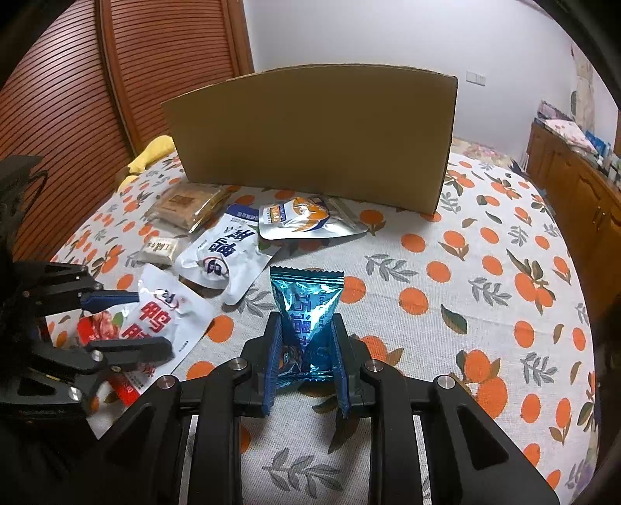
I'm wondering how far the spot at pixel 381,228 is from the spot at pixel 362,243. I need it in centimetres. Tell me briefly.
=> Roughly 2.5 centimetres.
7 centimetres — is the spot at pixel 280,392 closer than that to the camera? Write 1 for yes and 0 for no.
=> 0
I need to know which is nearer the camera, the spot at pixel 245,320 or the spot at pixel 362,243. Tell me briefly.
=> The spot at pixel 245,320 is the nearer one.
Please compute the straight-line distance between the spot at pixel 245,320 and the spot at pixel 161,295. I need it in centimetres. Tell me briefly.
=> Approximately 6.0 centimetres.
How far do you reckon the spot at pixel 345,278 is from the spot at pixel 456,306 in centimetres? Tell me briefly.
=> Close to 7.8 centimetres.
From where this photo was taken, how far away is the spot at pixel 161,295 in centimetres? Tell me briefly.
=> Roughly 13.6 centimetres from the viewpoint.
